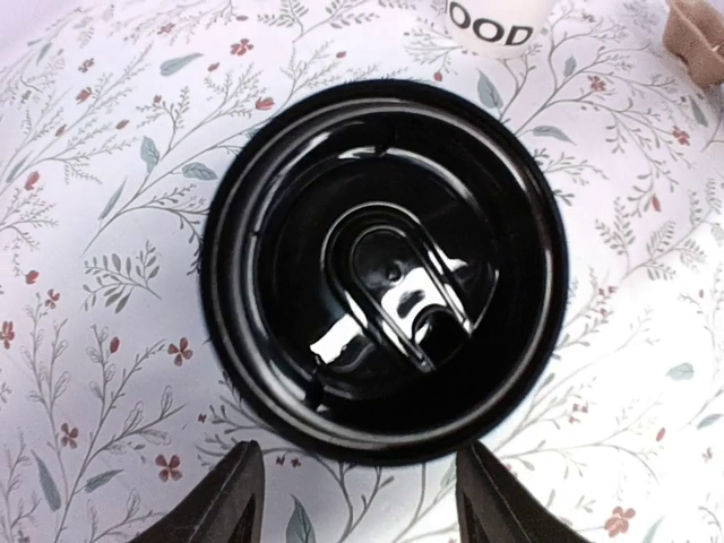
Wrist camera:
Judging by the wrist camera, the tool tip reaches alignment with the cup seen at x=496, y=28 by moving up.
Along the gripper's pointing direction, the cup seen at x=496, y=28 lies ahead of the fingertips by 7 inches.
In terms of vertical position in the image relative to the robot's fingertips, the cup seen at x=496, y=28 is further up.
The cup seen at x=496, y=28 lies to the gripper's right.
